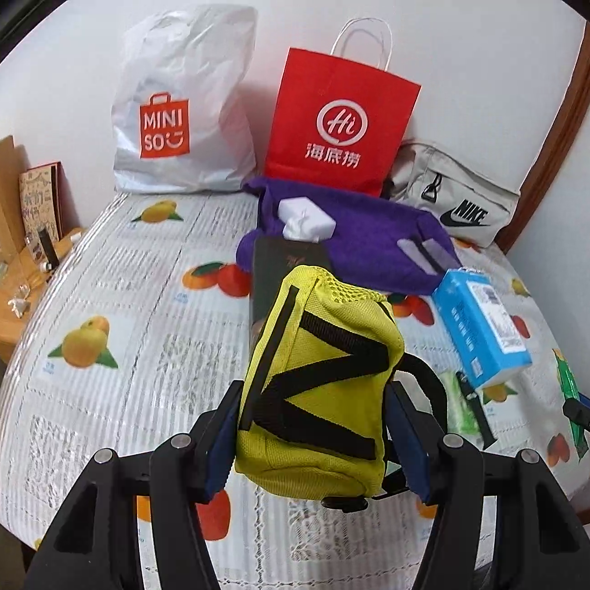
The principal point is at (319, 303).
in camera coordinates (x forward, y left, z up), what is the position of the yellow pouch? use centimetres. (10.0, -0.5, -1.2)
